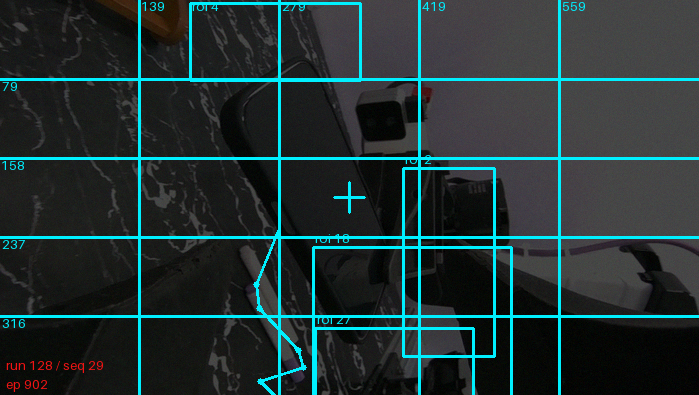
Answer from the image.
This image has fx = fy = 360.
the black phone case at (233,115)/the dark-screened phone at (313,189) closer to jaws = the dark-screened phone
